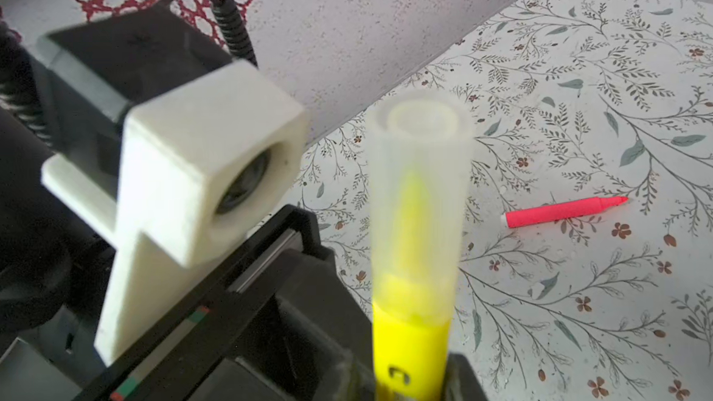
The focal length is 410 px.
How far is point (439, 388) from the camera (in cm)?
8.2
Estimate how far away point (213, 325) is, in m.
0.120
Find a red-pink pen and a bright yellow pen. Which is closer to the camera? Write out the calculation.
Red-pink pen: at (592, 205), depth ≈ 40.8 cm
Bright yellow pen: at (426, 109), depth ≈ 6.0 cm
Depths: 6.0 < 40.8
Answer: bright yellow pen
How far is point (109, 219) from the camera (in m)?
0.089
